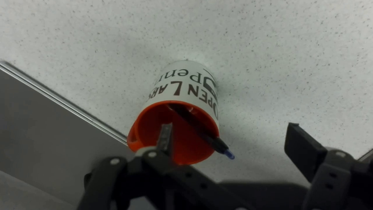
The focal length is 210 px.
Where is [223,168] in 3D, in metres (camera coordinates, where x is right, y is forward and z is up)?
(0.063, 0.374, -0.110)

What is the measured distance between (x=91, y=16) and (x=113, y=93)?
0.345 ft

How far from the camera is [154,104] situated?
0.636 feet

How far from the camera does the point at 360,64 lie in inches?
9.85

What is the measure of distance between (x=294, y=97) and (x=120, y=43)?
23.6 centimetres

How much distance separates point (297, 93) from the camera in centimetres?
27.9

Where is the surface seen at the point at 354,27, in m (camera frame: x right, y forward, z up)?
(0.179, 0.230, 0.084)

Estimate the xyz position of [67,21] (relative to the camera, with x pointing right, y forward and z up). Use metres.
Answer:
(-0.146, 0.260, 0.103)

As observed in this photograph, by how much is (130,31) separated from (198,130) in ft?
0.479

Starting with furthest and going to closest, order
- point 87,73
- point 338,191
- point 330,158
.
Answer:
point 87,73
point 330,158
point 338,191

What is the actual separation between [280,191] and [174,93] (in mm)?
130

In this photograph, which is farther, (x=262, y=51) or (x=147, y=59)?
(x=147, y=59)

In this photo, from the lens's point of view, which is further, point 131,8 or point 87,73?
point 87,73

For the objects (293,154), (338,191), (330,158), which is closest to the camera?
(338,191)

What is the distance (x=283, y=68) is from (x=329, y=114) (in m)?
0.098

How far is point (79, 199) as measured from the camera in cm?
43.8

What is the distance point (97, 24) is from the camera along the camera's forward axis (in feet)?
0.849

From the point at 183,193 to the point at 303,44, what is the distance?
234mm

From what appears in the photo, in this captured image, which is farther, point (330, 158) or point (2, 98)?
point (2, 98)

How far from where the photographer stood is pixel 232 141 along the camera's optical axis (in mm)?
338

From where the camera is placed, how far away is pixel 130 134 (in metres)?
0.270

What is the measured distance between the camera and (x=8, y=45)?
28.7 cm

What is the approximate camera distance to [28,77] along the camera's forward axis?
31.2cm
